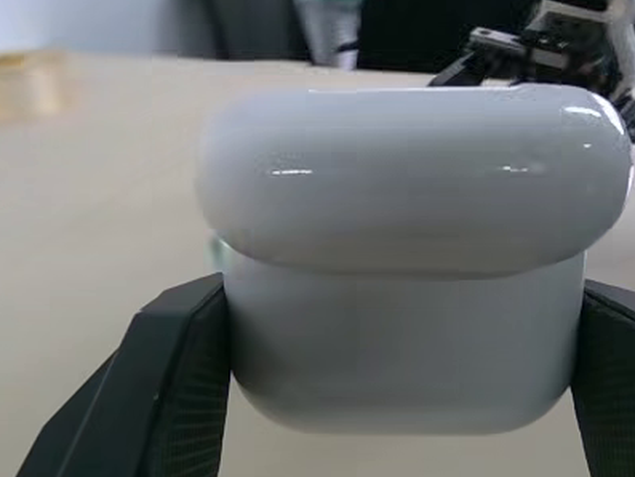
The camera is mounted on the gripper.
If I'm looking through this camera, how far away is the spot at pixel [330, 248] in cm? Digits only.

7.7

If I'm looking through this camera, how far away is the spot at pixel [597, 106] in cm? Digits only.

7.6

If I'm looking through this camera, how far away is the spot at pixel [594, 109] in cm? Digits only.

7.5

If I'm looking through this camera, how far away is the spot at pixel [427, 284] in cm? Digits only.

8.0

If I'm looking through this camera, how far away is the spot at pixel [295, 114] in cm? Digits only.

7.9

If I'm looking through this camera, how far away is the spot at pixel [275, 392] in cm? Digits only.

9.0

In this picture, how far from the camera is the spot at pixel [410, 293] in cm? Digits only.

8.1

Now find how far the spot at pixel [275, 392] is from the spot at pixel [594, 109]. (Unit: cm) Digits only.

5.7

